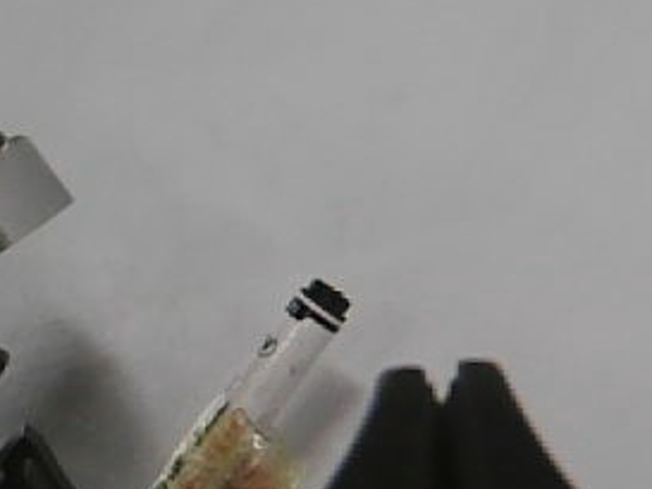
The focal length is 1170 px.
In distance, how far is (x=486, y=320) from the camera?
1.110 feet

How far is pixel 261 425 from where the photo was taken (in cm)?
35.0

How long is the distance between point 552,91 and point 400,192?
59 millimetres

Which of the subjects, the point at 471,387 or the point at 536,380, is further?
the point at 536,380

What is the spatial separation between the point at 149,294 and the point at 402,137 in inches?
4.06

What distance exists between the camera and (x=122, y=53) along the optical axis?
19.32 inches

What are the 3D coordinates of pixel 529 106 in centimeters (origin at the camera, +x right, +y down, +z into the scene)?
(6.4, -4.4, 36.6)

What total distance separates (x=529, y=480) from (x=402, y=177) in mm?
293

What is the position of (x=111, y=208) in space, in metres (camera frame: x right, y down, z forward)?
(-0.079, -0.014, 0.447)

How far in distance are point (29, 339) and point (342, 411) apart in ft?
0.46

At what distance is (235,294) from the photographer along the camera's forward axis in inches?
15.45

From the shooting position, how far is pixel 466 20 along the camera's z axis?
39.7 centimetres

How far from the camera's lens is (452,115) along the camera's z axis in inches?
14.98

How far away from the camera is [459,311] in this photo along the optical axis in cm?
34.5

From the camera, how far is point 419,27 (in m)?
0.41

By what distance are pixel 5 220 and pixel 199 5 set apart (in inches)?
7.21

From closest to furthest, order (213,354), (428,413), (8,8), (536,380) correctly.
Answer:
(428,413), (536,380), (213,354), (8,8)

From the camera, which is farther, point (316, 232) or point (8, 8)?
point (8, 8)

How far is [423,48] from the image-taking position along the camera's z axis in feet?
1.32

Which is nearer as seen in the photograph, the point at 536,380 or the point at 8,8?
the point at 536,380

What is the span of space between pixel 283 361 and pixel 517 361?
0.07m

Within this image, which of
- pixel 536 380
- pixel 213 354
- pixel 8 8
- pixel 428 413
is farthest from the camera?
pixel 8 8

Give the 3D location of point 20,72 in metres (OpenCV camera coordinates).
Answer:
(-0.133, -0.076, 0.525)
